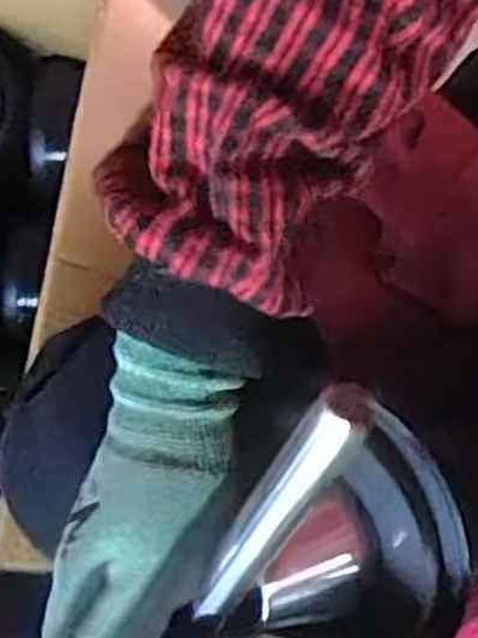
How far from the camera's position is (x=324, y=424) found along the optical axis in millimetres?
252

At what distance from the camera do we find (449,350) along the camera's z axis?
0.444 m

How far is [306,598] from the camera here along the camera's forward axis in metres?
0.321

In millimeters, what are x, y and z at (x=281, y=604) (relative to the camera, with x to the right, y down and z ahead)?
(16, 107, 319)

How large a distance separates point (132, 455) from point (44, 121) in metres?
0.447

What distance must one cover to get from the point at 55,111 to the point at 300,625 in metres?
0.499

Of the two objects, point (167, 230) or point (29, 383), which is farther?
point (29, 383)

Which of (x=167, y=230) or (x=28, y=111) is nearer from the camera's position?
(x=167, y=230)

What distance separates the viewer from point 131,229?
303 millimetres

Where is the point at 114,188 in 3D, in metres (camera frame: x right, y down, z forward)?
(-0.046, -0.048, 0.323)

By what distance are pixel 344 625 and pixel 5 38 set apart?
55.1 cm

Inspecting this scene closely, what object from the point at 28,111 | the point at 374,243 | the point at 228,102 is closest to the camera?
the point at 228,102

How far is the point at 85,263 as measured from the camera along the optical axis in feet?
1.897

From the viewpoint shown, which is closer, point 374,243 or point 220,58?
point 220,58

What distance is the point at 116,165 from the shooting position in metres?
0.336

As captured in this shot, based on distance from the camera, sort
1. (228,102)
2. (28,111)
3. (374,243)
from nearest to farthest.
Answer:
1. (228,102)
2. (374,243)
3. (28,111)

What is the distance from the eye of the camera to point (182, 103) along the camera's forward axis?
30.5 centimetres

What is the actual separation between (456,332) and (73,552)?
0.227 m

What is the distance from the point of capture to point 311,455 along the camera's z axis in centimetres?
25.7

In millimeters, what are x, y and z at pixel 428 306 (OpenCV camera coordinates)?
(97, -6, 442)

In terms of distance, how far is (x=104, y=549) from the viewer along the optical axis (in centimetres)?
30.2

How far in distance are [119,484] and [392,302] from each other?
0.191 metres

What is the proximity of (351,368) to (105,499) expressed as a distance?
0.174 m
